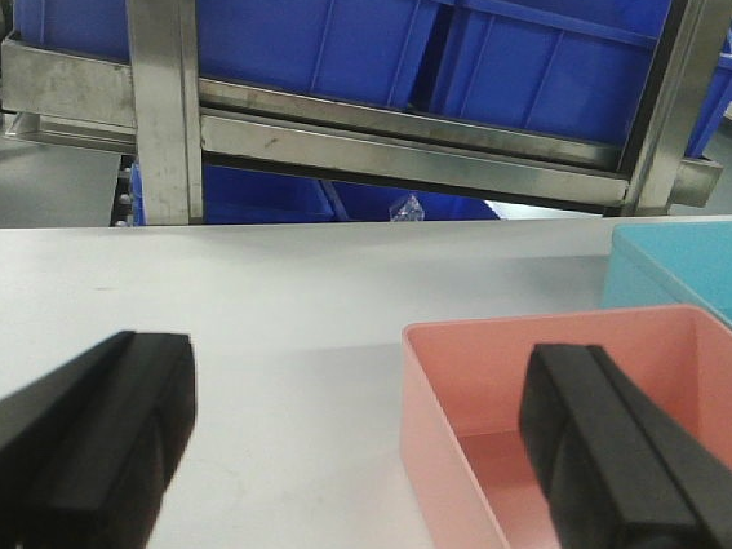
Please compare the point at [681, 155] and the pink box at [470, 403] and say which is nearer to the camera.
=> pink box at [470, 403]
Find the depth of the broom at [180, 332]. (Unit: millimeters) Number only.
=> Broom not visible
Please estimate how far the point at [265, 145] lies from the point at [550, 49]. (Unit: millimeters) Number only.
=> 375
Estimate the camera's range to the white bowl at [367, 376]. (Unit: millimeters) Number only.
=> Not in view
